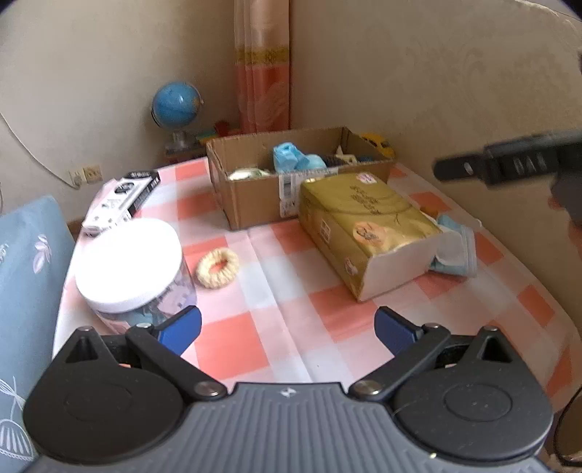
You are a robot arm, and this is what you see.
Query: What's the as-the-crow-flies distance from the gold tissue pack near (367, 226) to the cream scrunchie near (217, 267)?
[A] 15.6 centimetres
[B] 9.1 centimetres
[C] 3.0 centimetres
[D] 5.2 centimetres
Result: A
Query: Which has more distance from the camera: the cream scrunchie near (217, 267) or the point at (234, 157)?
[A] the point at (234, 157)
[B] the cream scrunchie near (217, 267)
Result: A
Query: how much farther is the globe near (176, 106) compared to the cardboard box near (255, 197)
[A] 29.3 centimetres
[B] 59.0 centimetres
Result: B
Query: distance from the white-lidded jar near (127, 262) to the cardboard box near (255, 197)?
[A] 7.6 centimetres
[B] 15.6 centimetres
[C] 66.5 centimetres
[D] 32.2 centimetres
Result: B
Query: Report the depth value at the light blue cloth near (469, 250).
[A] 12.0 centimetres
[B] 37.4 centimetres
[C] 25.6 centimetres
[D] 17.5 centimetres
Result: C
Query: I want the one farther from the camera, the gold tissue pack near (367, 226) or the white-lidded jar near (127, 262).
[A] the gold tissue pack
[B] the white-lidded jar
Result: A
